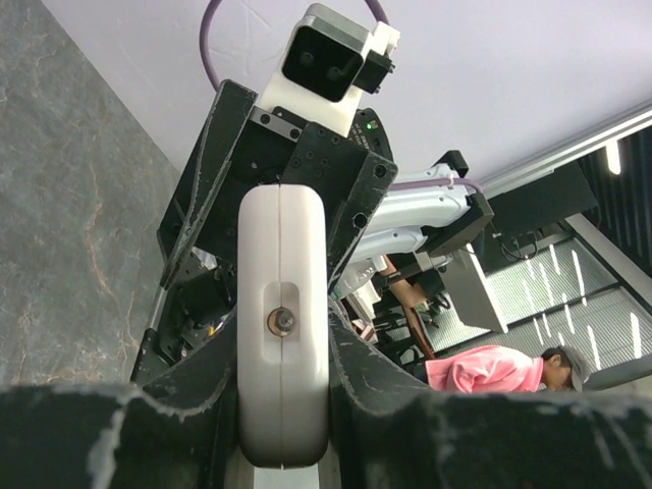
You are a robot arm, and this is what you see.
[INFO] camera-to-point at [34, 256] distance: 38.0 centimeters
[INFO] the point at [471, 132] to the point at [140, 25] dist: 58.2 centimeters
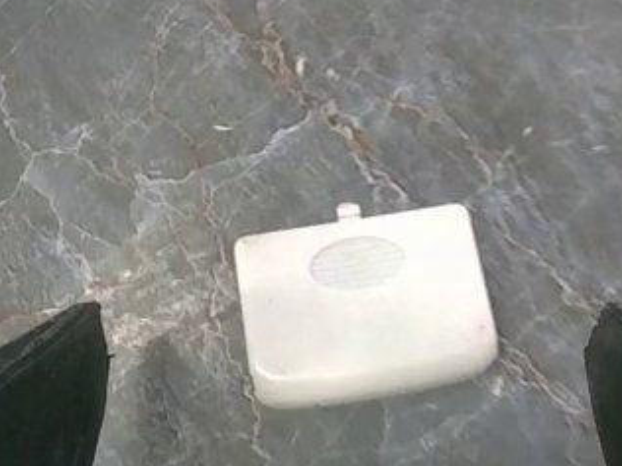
[INFO] camera-to-point at [430, 26] distance: 18.6 centimeters
[INFO] the point at [298, 321] to the point at [65, 89] dist: 7.2 centimeters
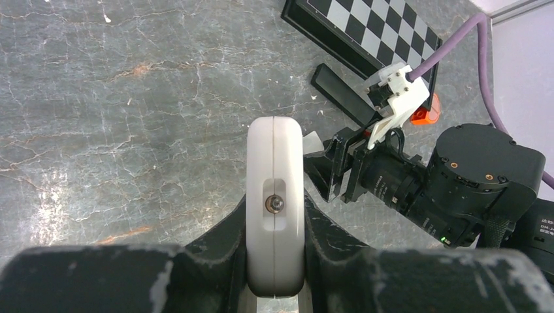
[INFO] camera-to-point at [349, 161] distance: 30.1 centimeters
[INFO] the point at [520, 98] to the point at [349, 161] dist: 70.6 centimeters
